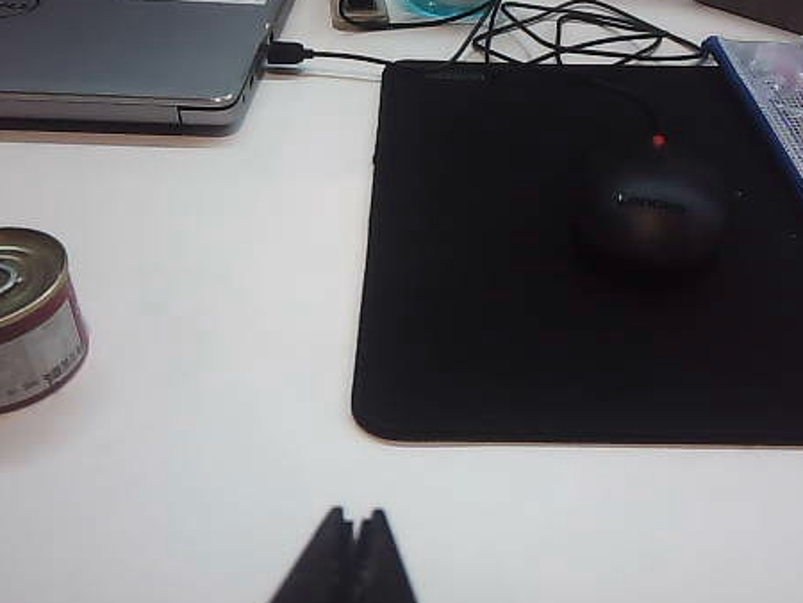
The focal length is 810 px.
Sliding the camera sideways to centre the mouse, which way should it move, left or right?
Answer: Right
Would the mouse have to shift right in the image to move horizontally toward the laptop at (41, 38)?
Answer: No
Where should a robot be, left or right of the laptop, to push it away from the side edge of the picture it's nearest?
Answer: Left
